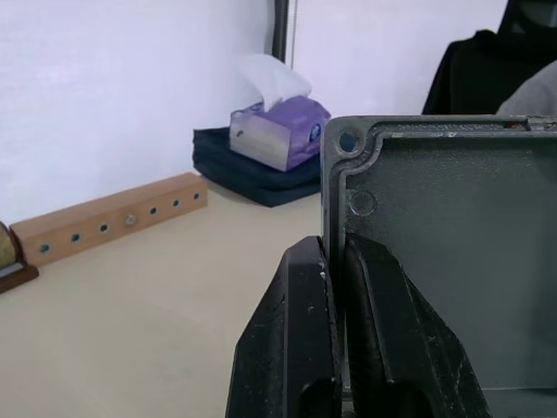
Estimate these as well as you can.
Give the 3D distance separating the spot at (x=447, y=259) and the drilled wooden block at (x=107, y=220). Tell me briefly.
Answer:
About 40.7 centimetres, straight-line.
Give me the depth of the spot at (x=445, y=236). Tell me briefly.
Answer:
The depth is 10.5 centimetres.
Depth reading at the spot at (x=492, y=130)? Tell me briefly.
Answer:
Roughly 8.9 centimetres from the viewpoint.
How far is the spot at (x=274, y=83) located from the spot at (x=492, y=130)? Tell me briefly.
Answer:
That's roughly 51.9 centimetres.
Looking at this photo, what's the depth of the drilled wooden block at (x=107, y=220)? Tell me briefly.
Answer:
About 44.8 centimetres.
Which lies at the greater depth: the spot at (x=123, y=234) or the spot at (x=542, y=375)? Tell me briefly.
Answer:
The spot at (x=123, y=234) is more distant.
